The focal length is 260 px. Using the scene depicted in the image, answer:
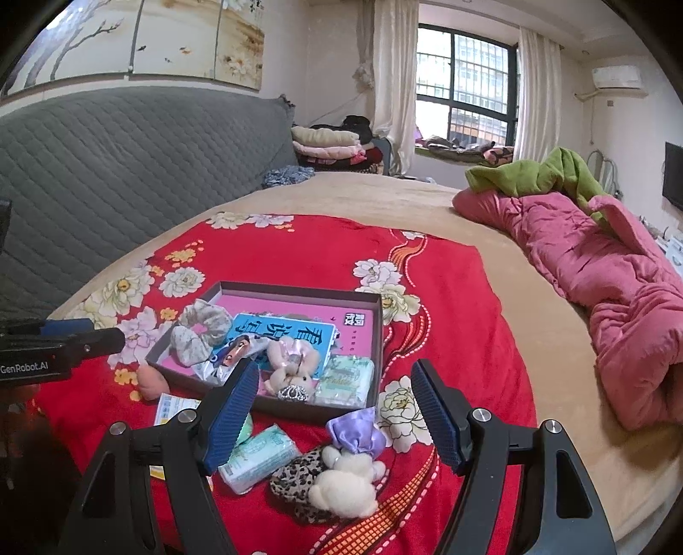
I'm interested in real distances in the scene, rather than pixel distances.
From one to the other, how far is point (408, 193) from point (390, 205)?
325 mm

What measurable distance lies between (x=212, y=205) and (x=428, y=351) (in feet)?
3.381

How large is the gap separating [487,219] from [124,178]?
130.7 cm

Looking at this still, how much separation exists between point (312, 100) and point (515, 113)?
2.676m

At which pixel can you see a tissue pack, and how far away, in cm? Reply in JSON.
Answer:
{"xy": [261, 457], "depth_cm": 19.5}

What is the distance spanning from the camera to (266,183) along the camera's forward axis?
1369mm

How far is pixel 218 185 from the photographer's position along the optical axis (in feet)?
3.368

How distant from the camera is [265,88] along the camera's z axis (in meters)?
1.524

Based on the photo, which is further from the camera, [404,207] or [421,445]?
[404,207]

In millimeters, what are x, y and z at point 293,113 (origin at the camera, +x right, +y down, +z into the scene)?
(-332, -1360, 1645)

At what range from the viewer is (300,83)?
202.4cm

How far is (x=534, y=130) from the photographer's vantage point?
1.837m

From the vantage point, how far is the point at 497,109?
7.866ft

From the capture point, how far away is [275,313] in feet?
1.411

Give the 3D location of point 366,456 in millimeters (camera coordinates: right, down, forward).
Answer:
(26, 141, 196)

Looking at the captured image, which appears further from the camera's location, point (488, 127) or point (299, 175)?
point (488, 127)

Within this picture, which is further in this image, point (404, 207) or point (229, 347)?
point (404, 207)

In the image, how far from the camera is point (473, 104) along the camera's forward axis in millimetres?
2478
